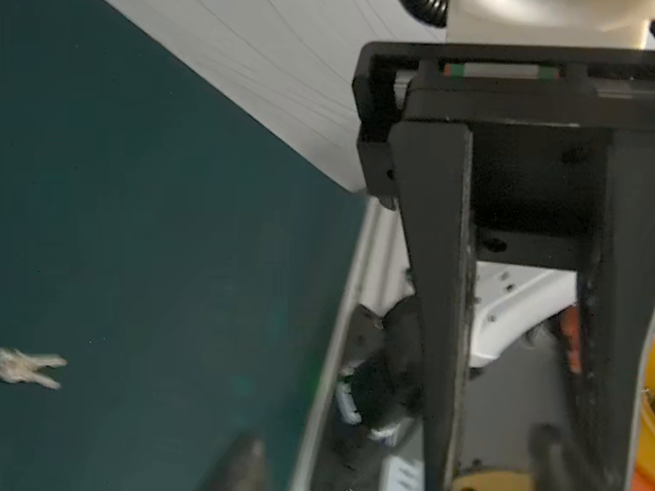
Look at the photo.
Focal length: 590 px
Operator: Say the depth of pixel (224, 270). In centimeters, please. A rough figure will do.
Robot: About 60 centimeters.
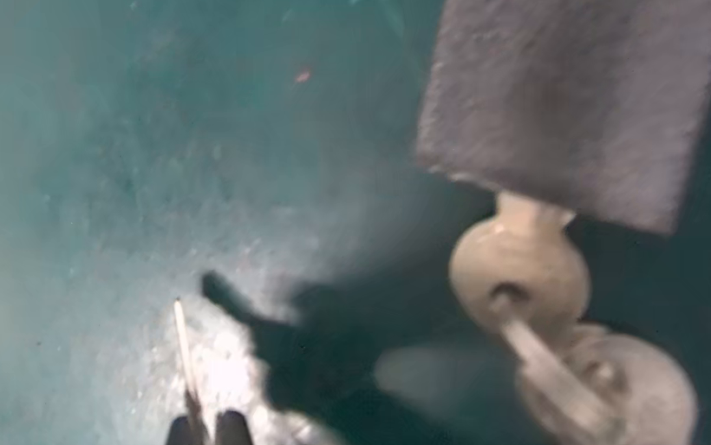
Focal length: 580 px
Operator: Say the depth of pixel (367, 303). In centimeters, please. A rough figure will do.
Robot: About 10 centimeters.
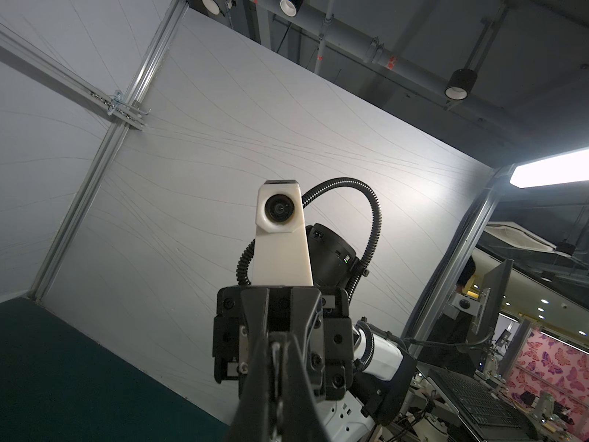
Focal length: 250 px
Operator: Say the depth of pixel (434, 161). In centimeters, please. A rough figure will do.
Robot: About 74 centimeters.
